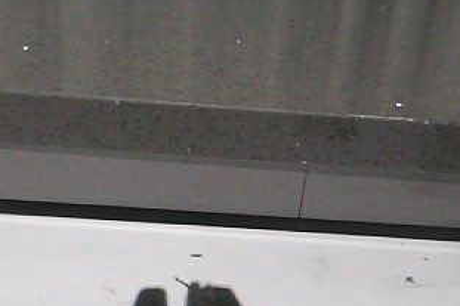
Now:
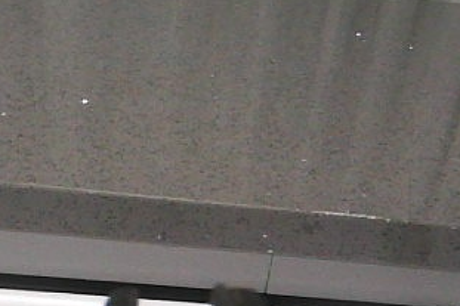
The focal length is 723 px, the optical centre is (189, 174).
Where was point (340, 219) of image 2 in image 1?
[377, 123]
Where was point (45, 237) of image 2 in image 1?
[70, 154]
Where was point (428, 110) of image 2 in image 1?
[455, 52]
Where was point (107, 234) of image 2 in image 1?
[134, 148]
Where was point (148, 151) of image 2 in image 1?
[173, 74]
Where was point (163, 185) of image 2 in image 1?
[191, 96]
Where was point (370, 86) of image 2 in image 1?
[394, 36]
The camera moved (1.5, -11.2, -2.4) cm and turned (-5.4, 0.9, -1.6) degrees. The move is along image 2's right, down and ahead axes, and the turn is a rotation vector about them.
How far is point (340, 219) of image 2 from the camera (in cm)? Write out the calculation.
In image 1: (377, 123)
Lens distortion: small
With the camera's turn undone = (377, 123) rotated by (5.4, -0.9, 1.6) degrees = (369, 59)
Disparity in y = 59 − 219 = -160 px
Pixels from centre = 59 − 174 = -115 px
Depth = (focal length × move down − pixels from centre × move ahead) ÷ disparity = (723 × (-11.2) − (-115) × (-2.4)) ÷ (-160) = (-8097.6 − 276) ÷ (-160) = -8373.6 ÷ (-160) = 52.3 cm
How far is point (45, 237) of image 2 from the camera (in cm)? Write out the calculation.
In image 1: (70, 154)
Lens distortion: small
With the camera's turn undone = (70, 154) rotated by (5.4, -0.9, 1.6) degrees = (59, 82)
Disparity in y = 82 − 237 = -155 px
Pixels from centre = 82 − 174 = -92 px
Depth = (focal length × move down − pixels from centre × move ahead) ÷ disparity = (723 × (-11.2) − (-92) × (-2.4)) ÷ (-155) = (-8097.6 − 220.8) ÷ (-155) = -8318.4 ÷ (-155) = 53.7 cm
